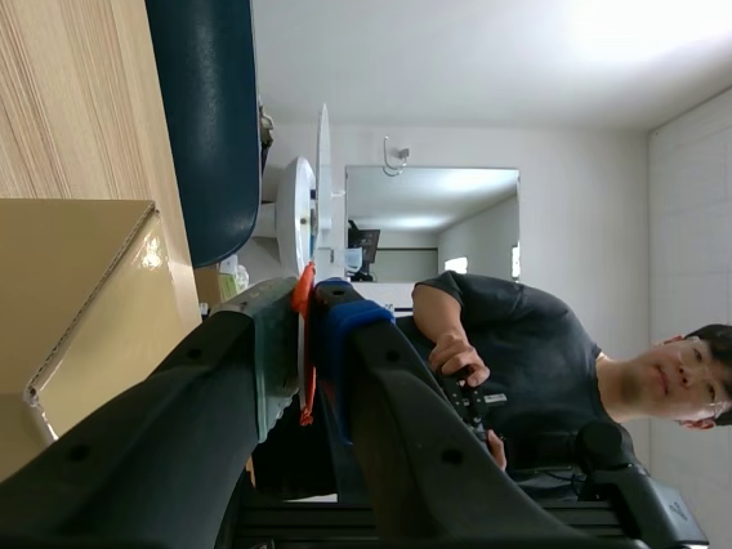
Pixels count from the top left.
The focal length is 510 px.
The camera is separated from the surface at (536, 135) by 2.628 m.
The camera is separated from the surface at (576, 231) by 2.606 m.
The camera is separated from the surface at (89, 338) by 0.137 m.
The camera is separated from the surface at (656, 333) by 2.511 m.
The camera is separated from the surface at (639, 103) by 2.323 m.
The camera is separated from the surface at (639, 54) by 1.907 m.
